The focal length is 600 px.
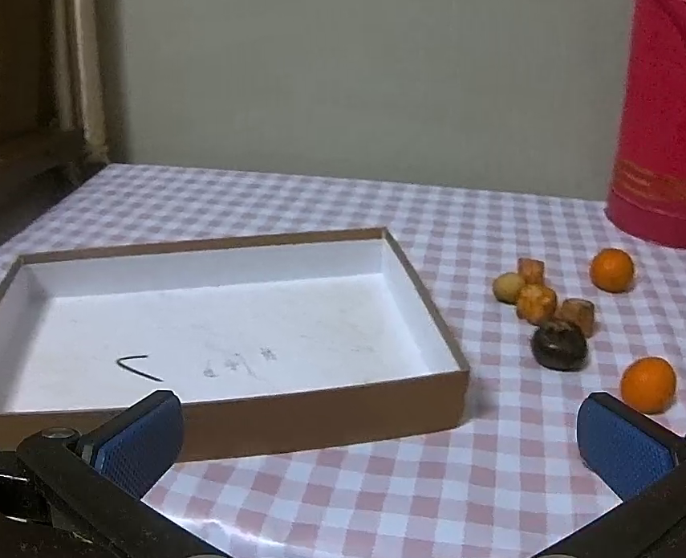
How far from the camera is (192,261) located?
50.3 cm

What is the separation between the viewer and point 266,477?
1.086 feet

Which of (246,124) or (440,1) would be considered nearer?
(440,1)

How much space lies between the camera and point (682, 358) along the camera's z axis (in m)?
0.414

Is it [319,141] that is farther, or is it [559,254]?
[319,141]

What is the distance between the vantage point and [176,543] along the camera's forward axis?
69 mm

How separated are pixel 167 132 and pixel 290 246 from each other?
1.442 feet

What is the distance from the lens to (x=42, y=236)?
2.024ft

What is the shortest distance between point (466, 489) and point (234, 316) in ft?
0.781

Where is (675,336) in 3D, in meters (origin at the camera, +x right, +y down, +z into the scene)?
(0.275, 0.050, 0.441)

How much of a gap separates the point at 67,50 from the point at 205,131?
24.8 cm

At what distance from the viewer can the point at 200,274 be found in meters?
0.510

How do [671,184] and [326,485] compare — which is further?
[671,184]

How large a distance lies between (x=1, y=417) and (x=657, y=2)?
0.655 m

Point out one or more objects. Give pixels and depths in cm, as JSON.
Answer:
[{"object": "oranges", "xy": [648, 384], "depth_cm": 35.3}, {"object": "shallow brown box", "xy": [211, 324], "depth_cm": 46.7}, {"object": "dark fruit", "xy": [558, 344], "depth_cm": 40.5}]

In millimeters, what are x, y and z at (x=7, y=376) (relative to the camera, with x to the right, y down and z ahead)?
(-250, 75, 392)

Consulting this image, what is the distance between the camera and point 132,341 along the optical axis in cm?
44.5

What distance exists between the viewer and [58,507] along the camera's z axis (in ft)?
0.257
